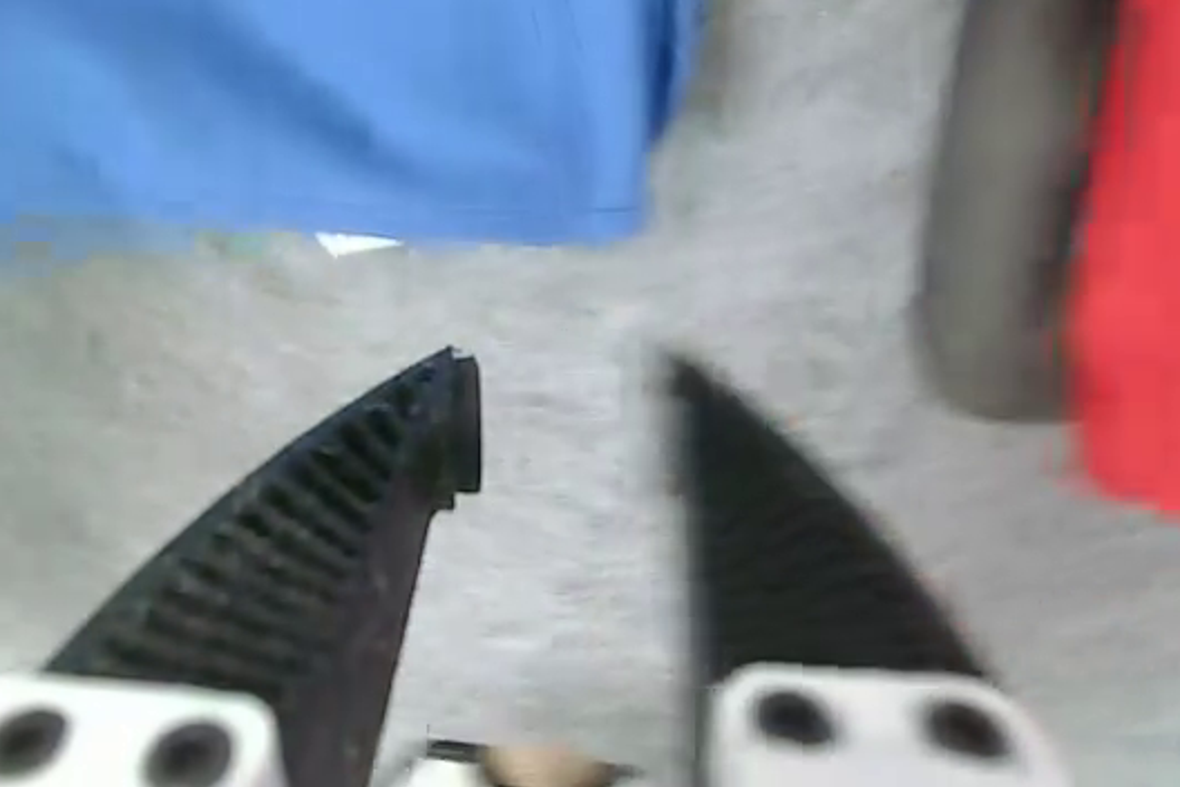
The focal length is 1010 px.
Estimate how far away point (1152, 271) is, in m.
0.15
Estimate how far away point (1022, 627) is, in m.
0.25
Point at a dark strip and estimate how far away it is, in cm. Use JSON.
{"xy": [1022, 126], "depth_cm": 16.8}
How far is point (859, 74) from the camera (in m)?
0.18
